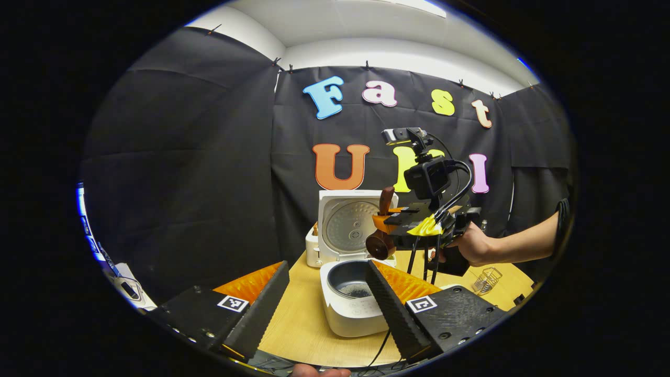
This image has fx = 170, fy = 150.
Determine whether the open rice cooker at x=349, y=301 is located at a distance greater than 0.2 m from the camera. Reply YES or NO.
YES
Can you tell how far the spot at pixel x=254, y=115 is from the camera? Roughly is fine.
0.75 m
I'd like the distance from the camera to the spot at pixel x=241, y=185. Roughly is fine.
0.73 m
